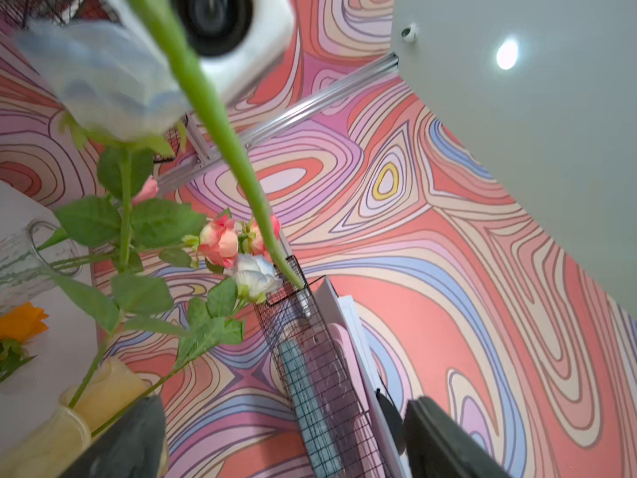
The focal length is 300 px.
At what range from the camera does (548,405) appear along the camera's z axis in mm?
531

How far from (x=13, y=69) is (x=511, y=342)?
1009mm

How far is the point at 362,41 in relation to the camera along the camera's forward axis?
2.580 feet

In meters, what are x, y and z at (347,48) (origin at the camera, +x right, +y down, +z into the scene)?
(0.069, -0.452, 0.779)

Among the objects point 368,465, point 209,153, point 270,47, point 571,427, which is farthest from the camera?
point 209,153

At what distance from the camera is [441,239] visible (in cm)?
67.5

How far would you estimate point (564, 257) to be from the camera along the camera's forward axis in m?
0.635

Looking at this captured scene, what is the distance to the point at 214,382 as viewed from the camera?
0.593m

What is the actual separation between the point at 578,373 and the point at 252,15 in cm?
70.8

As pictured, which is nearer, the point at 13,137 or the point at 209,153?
the point at 13,137

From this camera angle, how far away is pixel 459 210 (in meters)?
0.697

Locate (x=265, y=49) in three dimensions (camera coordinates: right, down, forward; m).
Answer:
(-0.014, -0.046, 0.078)

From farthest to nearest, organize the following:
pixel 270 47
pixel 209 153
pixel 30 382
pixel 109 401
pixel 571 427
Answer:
pixel 209 153 → pixel 571 427 → pixel 30 382 → pixel 109 401 → pixel 270 47

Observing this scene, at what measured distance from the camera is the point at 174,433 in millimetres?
556

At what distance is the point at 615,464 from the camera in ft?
1.607

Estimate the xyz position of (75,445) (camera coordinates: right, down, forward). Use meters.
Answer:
(-0.212, 0.168, 0.236)

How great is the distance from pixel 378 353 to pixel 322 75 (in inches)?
25.89

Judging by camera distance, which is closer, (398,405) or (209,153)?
(398,405)

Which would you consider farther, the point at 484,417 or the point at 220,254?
the point at 484,417

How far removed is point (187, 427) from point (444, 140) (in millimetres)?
835

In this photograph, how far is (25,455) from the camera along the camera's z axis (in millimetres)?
240

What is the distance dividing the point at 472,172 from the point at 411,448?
74.8cm

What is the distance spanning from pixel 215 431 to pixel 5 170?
0.686 metres
